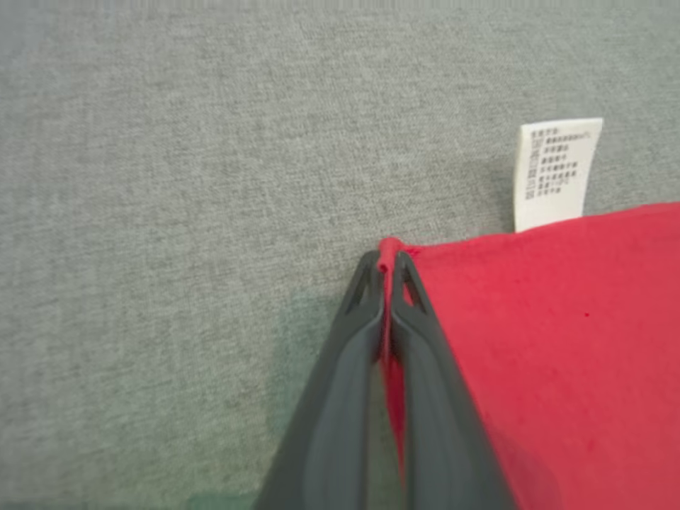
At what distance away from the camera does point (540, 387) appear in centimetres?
9.3

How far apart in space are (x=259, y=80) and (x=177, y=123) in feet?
0.100

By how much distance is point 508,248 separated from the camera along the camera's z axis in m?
0.106

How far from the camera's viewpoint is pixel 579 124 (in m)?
0.094

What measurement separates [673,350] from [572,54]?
125 millimetres

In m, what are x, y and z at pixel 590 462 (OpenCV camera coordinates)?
(0.069, 0.057, 0.088)

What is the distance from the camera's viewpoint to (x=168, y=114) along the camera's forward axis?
4.37 inches

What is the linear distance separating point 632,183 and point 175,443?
17.1 cm

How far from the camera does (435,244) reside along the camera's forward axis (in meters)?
0.106

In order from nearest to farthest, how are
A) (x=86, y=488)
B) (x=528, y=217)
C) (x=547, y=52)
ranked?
(x=86, y=488) → (x=528, y=217) → (x=547, y=52)

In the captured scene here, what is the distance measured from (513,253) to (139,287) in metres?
0.109

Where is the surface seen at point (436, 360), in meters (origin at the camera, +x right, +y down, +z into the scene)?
(0.019, 0.021, 0.067)

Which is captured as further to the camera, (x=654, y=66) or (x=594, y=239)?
(x=654, y=66)

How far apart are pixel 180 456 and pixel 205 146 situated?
8.4 centimetres

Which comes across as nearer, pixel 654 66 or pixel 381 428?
pixel 381 428

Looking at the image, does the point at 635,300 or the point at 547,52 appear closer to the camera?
the point at 635,300

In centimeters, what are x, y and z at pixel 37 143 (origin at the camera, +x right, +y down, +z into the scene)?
(-8.9, -3.3, 10.5)

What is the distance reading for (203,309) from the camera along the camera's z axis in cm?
9.6

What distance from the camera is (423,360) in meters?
0.068

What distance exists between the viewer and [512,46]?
0.440 feet

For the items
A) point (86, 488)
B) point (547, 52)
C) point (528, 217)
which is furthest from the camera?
point (547, 52)

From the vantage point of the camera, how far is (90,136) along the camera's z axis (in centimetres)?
10.7
